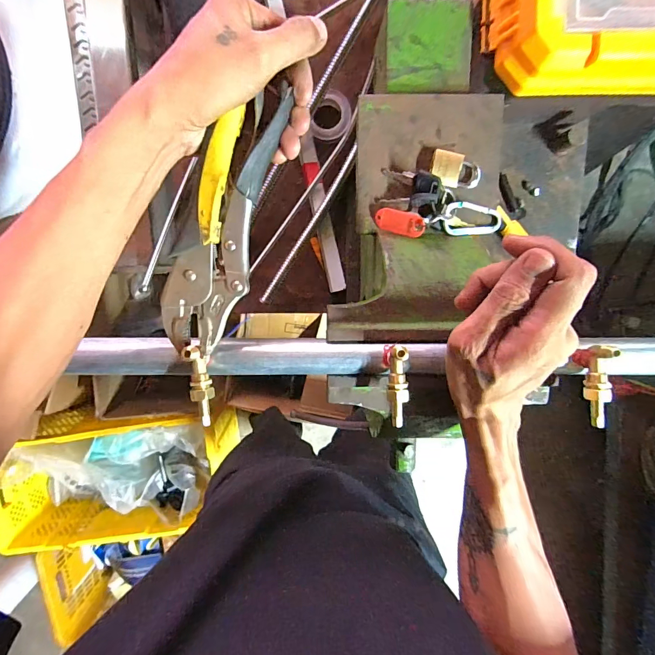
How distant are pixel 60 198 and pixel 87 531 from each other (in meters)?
1.283

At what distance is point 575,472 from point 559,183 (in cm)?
125.9

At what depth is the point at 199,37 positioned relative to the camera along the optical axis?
0.230 m

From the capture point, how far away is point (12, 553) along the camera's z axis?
3.390 feet

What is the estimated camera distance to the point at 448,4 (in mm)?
346

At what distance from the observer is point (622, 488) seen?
121.2 cm

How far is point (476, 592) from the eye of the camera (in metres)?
0.303

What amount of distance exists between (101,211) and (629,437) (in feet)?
4.923

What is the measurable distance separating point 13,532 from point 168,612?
119.6 centimetres

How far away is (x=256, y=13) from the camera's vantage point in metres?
0.248

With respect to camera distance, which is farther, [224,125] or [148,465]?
[148,465]

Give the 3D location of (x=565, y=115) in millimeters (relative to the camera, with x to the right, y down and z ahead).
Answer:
(294, -261, 462)

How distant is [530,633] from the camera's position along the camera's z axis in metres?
0.278

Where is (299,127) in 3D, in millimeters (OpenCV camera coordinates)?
(-20, -146, 272)

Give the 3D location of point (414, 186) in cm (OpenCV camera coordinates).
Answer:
(7.9, -12.9, 34.3)

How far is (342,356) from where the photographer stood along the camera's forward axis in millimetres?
309

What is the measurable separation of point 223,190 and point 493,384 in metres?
0.228

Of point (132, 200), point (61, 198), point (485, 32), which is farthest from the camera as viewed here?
point (485, 32)

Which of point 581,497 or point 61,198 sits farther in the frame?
point 581,497

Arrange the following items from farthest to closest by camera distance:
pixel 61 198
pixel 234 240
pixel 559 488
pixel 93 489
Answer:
1. pixel 559 488
2. pixel 93 489
3. pixel 234 240
4. pixel 61 198

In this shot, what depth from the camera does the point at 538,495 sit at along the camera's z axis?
1517 mm

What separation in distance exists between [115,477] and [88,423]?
0.572 ft

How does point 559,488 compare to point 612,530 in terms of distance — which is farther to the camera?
point 559,488
